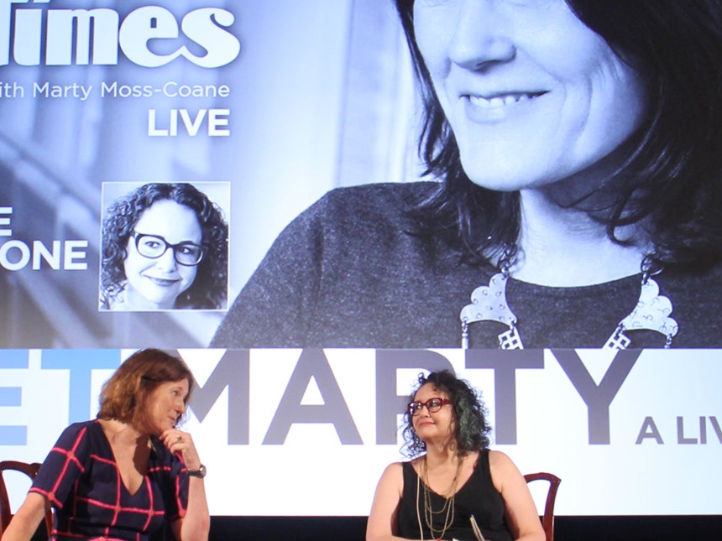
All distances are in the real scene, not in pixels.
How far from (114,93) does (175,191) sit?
16.7 inches

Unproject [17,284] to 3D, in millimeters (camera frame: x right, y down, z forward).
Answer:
(-1206, 51, 4835)

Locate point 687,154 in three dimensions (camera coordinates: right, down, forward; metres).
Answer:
(1.16, -0.41, 4.96)

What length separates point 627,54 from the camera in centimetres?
502

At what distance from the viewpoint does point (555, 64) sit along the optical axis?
4991 millimetres

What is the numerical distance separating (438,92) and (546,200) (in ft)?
1.79

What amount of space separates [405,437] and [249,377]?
0.58m

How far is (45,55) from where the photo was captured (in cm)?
502

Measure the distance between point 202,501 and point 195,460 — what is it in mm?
126

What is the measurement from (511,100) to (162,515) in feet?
6.51

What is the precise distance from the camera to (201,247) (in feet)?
16.0

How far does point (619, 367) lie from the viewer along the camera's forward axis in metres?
4.80

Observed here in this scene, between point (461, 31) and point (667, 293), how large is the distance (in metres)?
1.19

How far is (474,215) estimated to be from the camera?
4918 mm

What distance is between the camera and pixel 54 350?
15.7 feet

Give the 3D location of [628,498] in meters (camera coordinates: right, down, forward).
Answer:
(0.92, 0.79, 4.73)

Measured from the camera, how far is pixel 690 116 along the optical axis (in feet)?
16.4

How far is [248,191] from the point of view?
16.1ft
